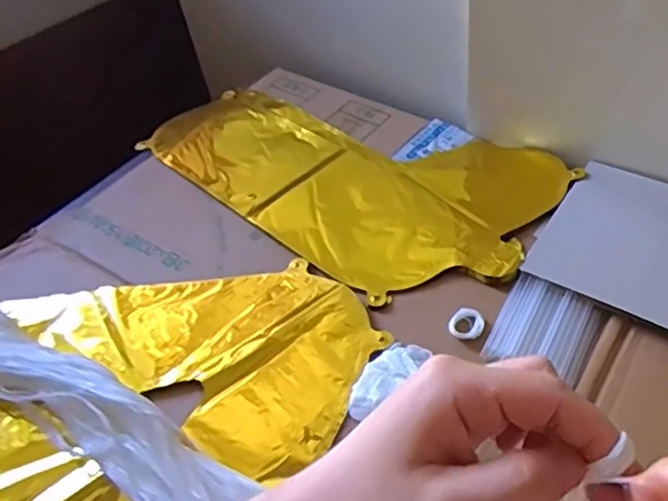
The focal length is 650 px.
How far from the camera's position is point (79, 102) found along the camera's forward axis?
1065 millimetres

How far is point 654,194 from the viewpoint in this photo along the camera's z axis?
55.7cm

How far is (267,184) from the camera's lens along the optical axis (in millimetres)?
642

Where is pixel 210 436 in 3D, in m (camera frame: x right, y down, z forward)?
(-0.080, 0.129, 0.474)

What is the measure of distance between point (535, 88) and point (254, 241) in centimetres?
31.8

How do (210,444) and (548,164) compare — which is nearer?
(210,444)

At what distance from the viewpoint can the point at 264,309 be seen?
535mm

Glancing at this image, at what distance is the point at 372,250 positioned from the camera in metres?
0.567

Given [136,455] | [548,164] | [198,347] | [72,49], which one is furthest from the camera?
[72,49]

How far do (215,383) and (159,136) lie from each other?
34.6 cm

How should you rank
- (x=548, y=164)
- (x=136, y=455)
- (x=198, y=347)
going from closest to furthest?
(x=136, y=455) < (x=198, y=347) < (x=548, y=164)

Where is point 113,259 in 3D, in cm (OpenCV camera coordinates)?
(-18.1, 0.8, 60.6)

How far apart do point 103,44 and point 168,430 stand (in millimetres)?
765

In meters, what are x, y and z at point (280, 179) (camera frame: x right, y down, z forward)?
(-0.045, -0.068, 0.646)

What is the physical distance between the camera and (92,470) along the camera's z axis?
0.466m

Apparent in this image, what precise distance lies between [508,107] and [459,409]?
50.0 centimetres

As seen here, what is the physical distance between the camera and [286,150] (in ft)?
2.232

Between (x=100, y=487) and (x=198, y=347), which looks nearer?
(x=100, y=487)

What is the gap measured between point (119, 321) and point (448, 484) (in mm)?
411

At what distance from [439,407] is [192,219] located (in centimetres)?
44.1

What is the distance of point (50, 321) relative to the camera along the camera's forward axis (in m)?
0.569

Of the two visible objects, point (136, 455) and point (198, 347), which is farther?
point (198, 347)

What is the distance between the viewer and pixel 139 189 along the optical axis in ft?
2.133
